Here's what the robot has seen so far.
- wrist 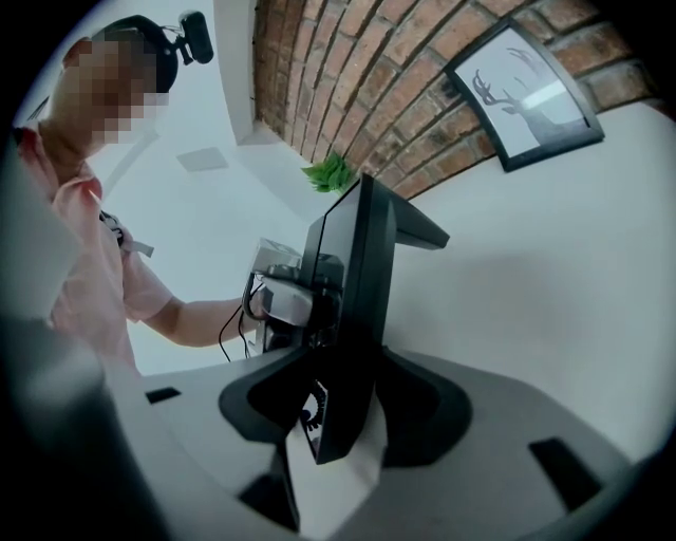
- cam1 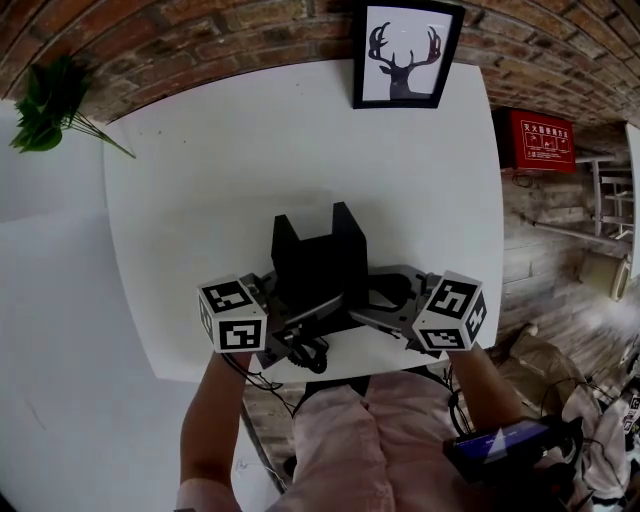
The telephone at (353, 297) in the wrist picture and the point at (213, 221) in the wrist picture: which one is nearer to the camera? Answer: It looks like the telephone at (353, 297) in the wrist picture is nearer.
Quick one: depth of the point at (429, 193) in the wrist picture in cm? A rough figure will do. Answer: About 37 centimeters.
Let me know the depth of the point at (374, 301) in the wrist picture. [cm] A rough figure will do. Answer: That's 10 centimeters.
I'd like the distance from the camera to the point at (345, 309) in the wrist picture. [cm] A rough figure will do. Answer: Roughly 9 centimeters from the viewpoint.
